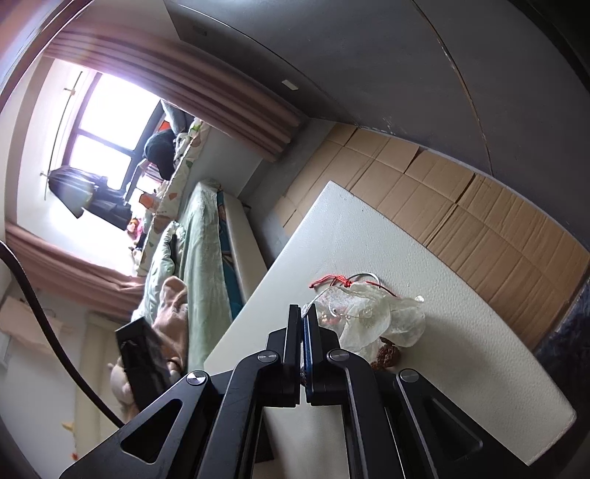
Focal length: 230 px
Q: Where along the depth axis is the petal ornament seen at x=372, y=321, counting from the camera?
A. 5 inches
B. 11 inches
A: A
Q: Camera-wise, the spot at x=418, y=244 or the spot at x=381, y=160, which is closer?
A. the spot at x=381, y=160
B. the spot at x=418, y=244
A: B
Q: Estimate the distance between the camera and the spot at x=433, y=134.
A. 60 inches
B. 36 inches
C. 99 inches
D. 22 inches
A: D
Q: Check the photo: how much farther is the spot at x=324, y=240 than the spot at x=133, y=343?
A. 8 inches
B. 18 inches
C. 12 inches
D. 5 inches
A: D
